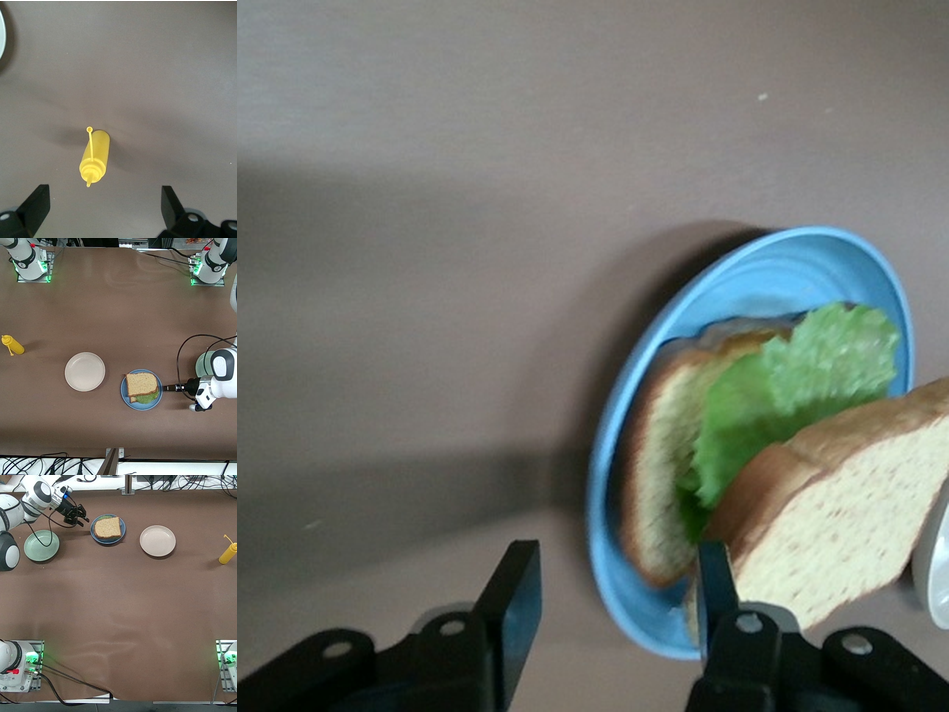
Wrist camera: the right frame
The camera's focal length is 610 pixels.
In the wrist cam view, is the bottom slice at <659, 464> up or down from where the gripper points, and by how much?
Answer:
13 millimeters up.
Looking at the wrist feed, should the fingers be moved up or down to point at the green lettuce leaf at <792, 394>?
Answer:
Up.
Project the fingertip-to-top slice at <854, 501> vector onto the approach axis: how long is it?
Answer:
65 millimeters.
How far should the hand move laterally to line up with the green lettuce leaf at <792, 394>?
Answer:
63 millimeters to the right.
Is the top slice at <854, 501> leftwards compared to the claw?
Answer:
No.
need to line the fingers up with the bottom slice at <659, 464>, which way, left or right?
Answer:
Right.
